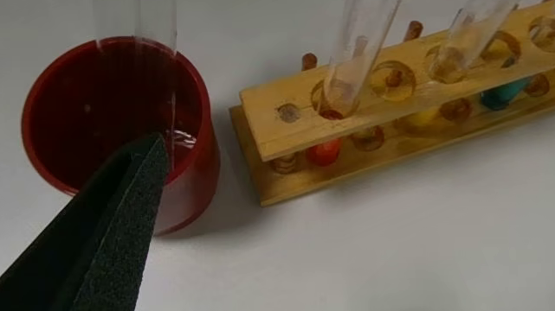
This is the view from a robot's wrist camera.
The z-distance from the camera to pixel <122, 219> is 10 cm.
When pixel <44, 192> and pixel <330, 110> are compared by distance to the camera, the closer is pixel <330, 110>.
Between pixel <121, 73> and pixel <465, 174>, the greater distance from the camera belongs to pixel <465, 174>.
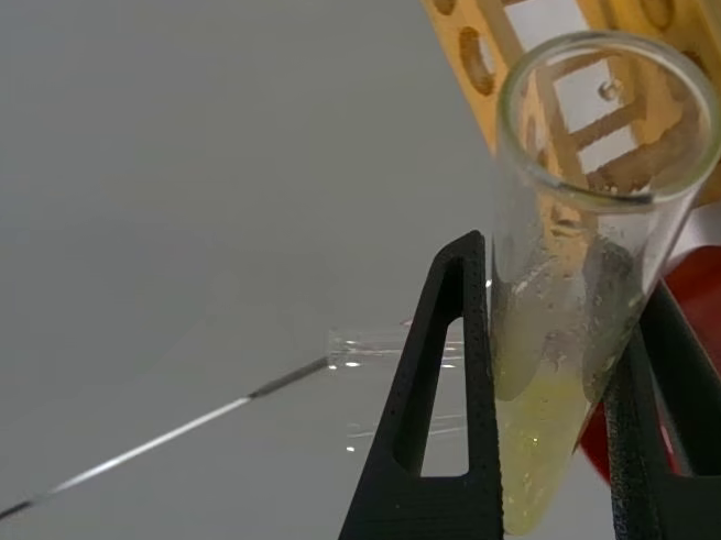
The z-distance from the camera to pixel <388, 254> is 42 cm.
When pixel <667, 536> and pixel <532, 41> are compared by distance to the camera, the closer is pixel <667, 536>.
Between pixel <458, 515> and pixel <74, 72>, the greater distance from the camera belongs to pixel <74, 72>.
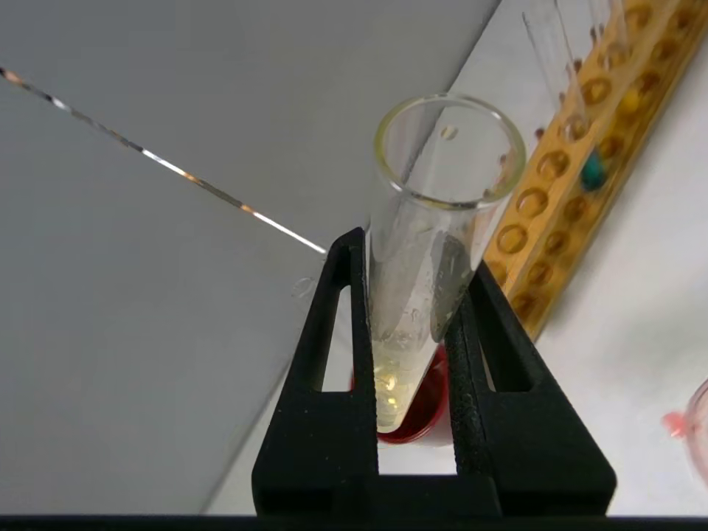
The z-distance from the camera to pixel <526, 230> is 32 cm.
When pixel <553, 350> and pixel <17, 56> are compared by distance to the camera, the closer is pixel <17, 56>.
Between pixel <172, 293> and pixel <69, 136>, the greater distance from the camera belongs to pixel <172, 293>.
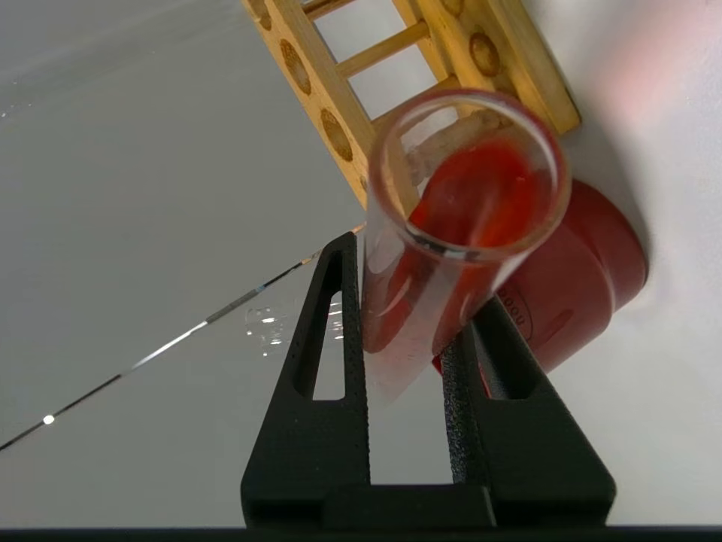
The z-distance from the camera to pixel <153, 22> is 36 cm.
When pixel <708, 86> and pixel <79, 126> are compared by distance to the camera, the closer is pixel <708, 86>.
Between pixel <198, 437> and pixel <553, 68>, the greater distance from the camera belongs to pixel <198, 437>.
